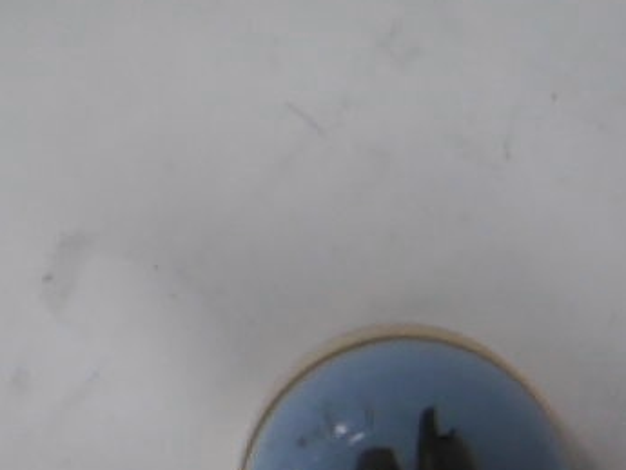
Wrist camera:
Input: does the camera sit more than 30 cm from pixel (84, 425)
Reply YES or NO.
Output: NO
Input: Compute the depth of pixel (58, 86) in camera coordinates. [centimetres]
Output: Approximately 17.8 cm
Input: Please tell me the depth of pixel (398, 467) as seen from the camera. [centimetres]
Output: Approximately 10.6 cm
